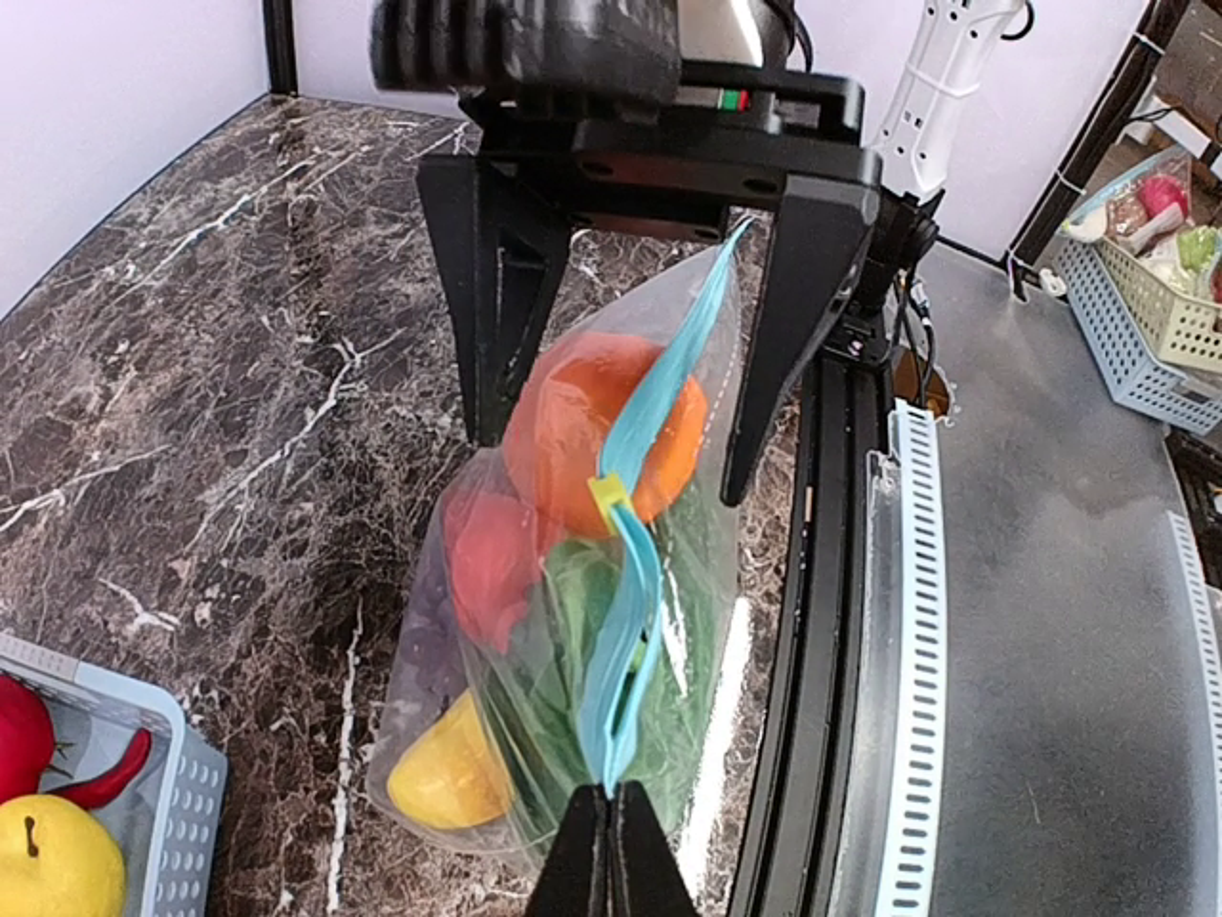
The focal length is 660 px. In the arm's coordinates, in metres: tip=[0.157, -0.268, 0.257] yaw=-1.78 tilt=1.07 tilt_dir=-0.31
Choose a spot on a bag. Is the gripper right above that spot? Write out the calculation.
Bag: pixel (510, 587)
Where the gripper would land: (526, 859)
Gap right in the image ≈ -0.016 m
Gap up in the image ≈ 0.063 m
Image right, in the arm's axes = (cos(yaw), sin(yaw)) = (cos(-1.78), sin(-1.78)) = (-0.208, -0.978)
Image up, in the arm's axes = (-sin(yaw), cos(yaw)) = (0.978, -0.208)
Move = gap right × image right + gap up × image up = -0.016 × (-0.208, -0.978) + 0.063 × (0.978, -0.208) = (0.065, 0.003) m
Goal = tip + move = (0.157, -0.268) + (0.065, 0.003) = (0.222, -0.265) m
Length of the move = √(0.065² + 0.003²) = 0.065 m
Lined up (within 0.02 m)? 0.065 ≥ 0.02, so no
